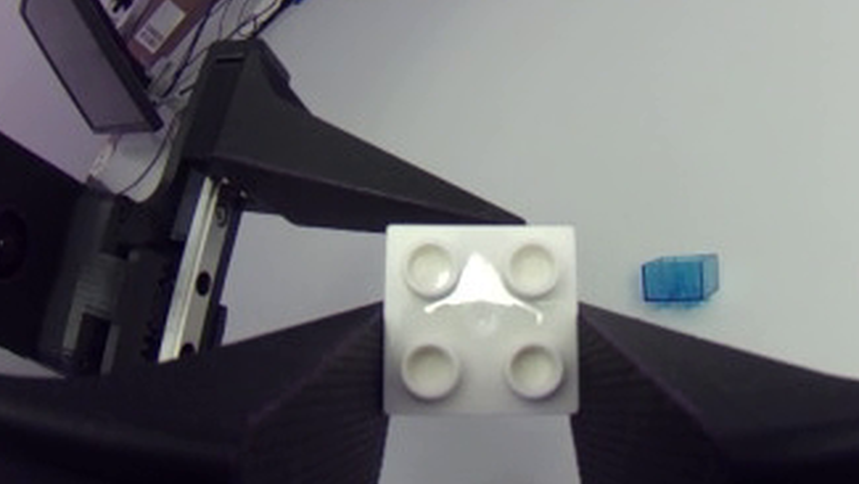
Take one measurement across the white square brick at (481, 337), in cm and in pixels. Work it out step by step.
True size ≈ 3.1 cm
Endpoints: (481, 228), (481, 413)
Apparent size = 413 - 228 = 185 px
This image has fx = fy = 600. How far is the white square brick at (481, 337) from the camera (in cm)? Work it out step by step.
Depth = focal length * true size / apparent size = 600 * 3.1 / 185 = 10.1 cm
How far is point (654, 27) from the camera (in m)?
0.429
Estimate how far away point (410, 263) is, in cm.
9.8
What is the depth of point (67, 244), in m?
0.122
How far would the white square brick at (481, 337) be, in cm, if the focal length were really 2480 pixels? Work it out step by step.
Depth = focal length * true size / apparent size = 2480 * 3.1 / 185 = 41.6 cm
